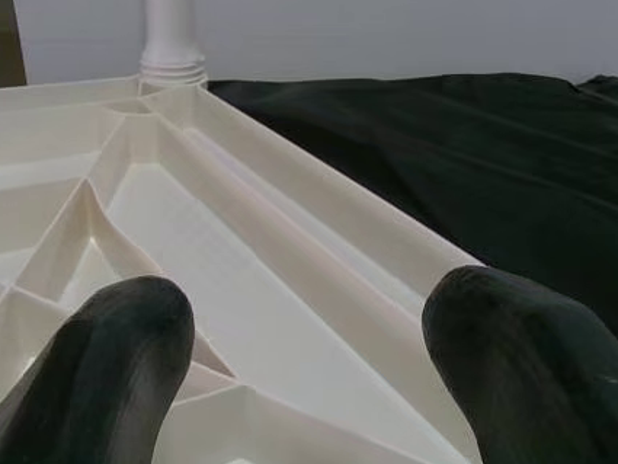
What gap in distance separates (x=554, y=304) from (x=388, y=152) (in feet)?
1.09

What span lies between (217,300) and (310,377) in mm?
58

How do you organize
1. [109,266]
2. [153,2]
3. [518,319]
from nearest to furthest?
1. [518,319]
2. [109,266]
3. [153,2]

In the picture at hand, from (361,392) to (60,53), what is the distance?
15.22 inches

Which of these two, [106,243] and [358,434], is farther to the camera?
[106,243]

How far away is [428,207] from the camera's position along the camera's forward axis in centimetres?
34.2

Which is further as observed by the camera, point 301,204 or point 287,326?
point 301,204

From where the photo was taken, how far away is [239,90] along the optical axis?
0.47 meters

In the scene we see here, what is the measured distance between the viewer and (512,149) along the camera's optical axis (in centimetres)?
45.7

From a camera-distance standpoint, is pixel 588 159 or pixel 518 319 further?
pixel 588 159

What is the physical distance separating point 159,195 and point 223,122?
80 mm

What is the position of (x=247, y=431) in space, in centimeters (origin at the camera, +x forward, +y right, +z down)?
(17.8, -1.9, 6.2)

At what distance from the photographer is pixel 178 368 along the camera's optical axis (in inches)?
3.61

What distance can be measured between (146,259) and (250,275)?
0.05m

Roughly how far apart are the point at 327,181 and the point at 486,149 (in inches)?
7.26

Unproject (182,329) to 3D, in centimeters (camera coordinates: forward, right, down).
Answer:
(9.1, -2.0, 1.5)

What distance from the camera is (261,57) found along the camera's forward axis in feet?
1.65

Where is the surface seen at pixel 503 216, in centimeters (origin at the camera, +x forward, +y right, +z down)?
(35.3, 11.3, -0.9)

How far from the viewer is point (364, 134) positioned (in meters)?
0.42

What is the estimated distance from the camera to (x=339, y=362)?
21.0cm

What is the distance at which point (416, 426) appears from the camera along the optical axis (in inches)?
7.34

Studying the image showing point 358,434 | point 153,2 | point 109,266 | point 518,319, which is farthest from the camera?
point 153,2

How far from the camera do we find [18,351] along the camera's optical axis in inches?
7.72
